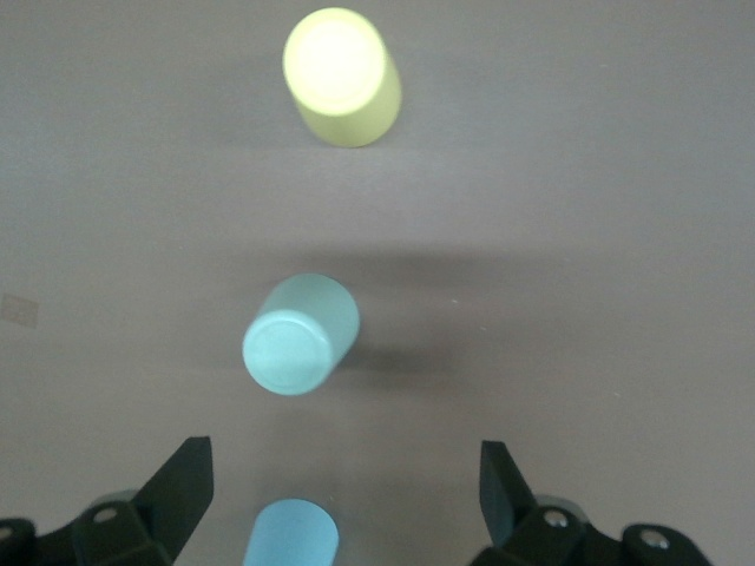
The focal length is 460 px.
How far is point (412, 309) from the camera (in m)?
0.359
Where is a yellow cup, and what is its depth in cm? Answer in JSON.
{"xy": [339, 70], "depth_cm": 24.9}
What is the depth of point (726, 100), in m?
0.321
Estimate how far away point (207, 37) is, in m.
0.325
